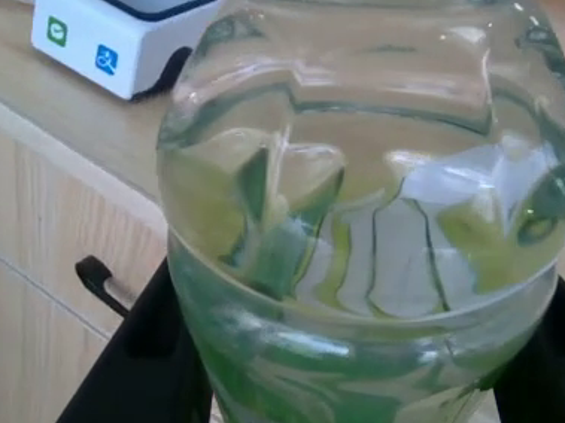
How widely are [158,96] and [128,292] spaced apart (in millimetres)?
164

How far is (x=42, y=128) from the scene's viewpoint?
326 mm

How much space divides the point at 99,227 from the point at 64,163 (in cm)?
4.5

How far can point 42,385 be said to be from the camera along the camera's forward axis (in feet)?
1.52

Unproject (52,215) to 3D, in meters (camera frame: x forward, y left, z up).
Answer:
(0.348, 0.156, -0.003)

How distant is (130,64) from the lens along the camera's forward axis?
366 mm

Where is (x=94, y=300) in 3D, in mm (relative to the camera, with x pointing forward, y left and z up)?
(362, 134, -64)

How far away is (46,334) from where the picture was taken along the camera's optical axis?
0.42 meters

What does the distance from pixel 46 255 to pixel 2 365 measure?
0.648 feet

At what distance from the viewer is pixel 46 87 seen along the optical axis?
0.37 meters

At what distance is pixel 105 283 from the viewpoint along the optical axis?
0.35 metres

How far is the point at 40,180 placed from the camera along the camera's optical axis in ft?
1.11

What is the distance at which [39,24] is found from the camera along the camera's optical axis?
1.275 ft

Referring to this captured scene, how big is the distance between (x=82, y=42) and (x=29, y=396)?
344 millimetres

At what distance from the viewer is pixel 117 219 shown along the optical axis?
31.6 centimetres

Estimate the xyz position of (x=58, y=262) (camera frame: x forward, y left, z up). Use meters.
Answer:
(0.367, 0.161, -0.038)
